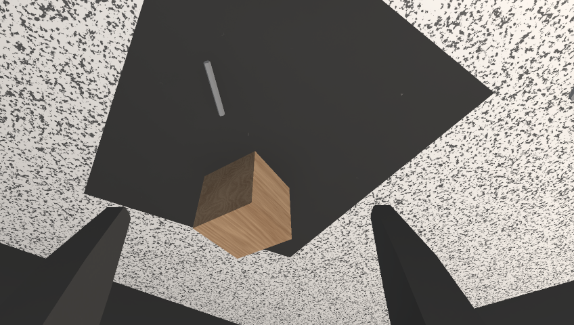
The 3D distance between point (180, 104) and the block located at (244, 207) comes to 8.3cm.
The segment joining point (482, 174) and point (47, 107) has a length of 34.4cm.
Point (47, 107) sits 20.9cm from the camera.
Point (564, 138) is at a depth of 24.3cm.
